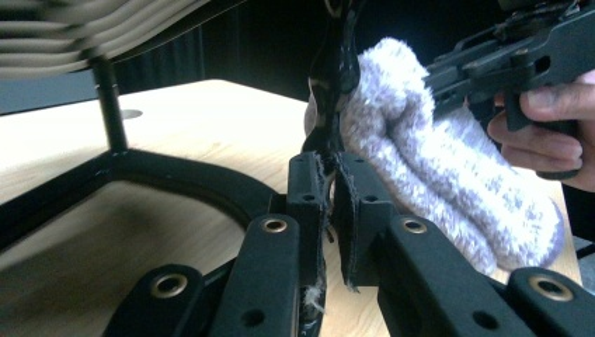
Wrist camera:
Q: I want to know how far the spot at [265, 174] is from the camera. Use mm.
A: Its depth is about 298 mm.
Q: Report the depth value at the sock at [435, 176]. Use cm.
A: Estimated at 16.2 cm.
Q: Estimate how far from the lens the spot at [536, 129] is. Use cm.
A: The spot at [536, 129] sits about 20.6 cm away.
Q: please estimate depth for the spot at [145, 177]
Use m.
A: The depth is 0.268 m.
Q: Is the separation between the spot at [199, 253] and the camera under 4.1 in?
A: no
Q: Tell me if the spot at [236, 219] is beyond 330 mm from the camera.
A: no
